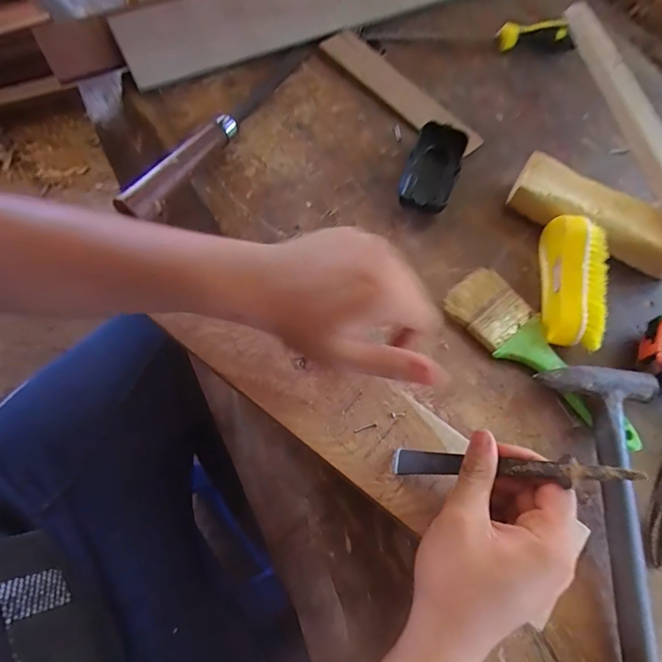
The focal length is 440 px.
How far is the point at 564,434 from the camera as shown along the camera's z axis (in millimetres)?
370

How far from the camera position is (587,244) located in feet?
1.250

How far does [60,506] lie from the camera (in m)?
0.428

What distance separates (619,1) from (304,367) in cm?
81.0

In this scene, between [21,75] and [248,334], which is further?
[21,75]

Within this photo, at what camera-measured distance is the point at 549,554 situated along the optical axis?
0.245m

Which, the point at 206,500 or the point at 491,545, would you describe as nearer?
the point at 491,545

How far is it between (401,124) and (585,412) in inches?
14.05

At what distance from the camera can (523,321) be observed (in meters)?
0.398

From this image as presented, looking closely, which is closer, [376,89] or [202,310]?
[202,310]

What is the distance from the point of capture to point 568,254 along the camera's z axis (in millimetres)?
391

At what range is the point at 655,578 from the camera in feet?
1.078

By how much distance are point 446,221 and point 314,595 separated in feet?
1.268

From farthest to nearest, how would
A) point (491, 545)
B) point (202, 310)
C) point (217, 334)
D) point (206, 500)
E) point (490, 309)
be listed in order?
point (206, 500) > point (490, 309) > point (217, 334) > point (202, 310) > point (491, 545)

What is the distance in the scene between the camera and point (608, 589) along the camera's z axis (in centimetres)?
32.3

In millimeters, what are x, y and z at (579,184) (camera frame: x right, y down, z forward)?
(238, -141, 422)

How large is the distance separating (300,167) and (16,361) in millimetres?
909

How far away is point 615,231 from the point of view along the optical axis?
41.7 centimetres

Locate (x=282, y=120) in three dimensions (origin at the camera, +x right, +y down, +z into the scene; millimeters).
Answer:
(-52, -225, 477)

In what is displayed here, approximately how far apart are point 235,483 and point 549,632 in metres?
0.618

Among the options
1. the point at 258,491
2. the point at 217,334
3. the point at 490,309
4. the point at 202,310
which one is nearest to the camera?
the point at 202,310

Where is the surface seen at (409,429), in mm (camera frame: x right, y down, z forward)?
(61, 77, 343)

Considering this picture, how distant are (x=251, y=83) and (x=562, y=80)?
37.4 cm
